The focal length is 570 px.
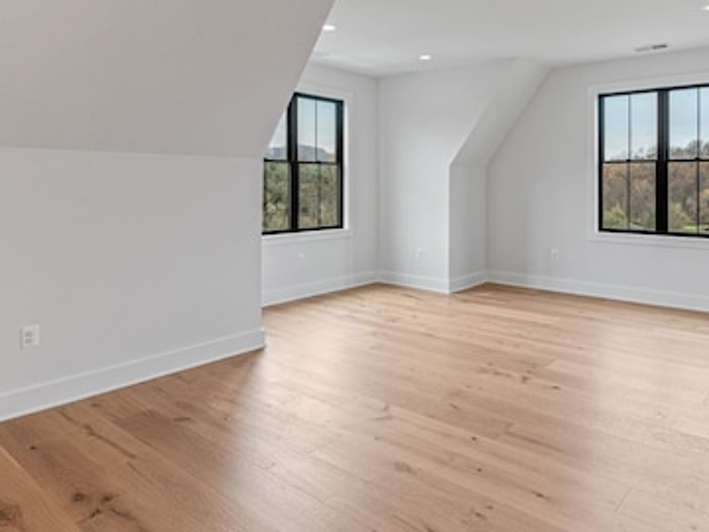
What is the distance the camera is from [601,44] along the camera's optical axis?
464 cm

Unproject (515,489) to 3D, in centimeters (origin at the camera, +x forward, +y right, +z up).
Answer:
(226, 63, -85)

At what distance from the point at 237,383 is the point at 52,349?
3.30 ft

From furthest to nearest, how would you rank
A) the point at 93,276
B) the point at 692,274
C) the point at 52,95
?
the point at 692,274 > the point at 93,276 > the point at 52,95

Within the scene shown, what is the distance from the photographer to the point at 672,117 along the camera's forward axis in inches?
201

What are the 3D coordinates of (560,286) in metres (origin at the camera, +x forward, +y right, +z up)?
(6.03, 2.23, -0.21)

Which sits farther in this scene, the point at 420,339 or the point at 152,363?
the point at 420,339

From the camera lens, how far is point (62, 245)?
3.19 m

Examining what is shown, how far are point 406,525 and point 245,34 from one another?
2483 millimetres

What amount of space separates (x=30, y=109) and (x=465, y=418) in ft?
8.65

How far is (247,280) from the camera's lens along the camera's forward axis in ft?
13.5

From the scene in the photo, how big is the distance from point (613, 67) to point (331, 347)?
391 cm

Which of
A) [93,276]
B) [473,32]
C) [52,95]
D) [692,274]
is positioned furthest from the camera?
[692,274]

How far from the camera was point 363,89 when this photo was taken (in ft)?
20.6

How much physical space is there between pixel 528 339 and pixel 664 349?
934 mm

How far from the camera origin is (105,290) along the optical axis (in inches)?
134

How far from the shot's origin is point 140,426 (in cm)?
293

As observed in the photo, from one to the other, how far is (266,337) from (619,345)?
8.55 ft

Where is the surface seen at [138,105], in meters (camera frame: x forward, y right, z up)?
(3.10, -1.17, 0.89)

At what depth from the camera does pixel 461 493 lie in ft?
7.36

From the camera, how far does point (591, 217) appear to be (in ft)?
18.7

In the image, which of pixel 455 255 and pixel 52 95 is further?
pixel 455 255

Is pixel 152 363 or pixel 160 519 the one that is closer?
pixel 160 519
